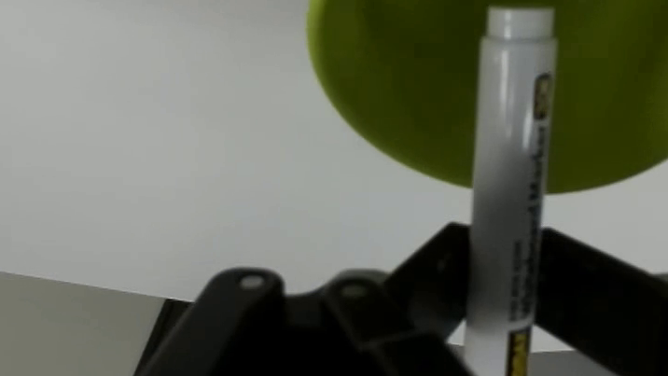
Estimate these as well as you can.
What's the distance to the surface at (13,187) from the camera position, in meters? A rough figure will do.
The depth is 0.46 m.
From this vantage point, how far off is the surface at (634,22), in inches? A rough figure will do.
The camera is 7 in from the surface at (634,22).
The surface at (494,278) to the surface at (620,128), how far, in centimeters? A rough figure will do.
That's roughly 5 cm.
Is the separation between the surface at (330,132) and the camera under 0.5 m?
yes
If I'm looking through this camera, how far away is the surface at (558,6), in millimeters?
Around 201 mm.
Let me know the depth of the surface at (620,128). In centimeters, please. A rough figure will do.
I'd say 16 cm.
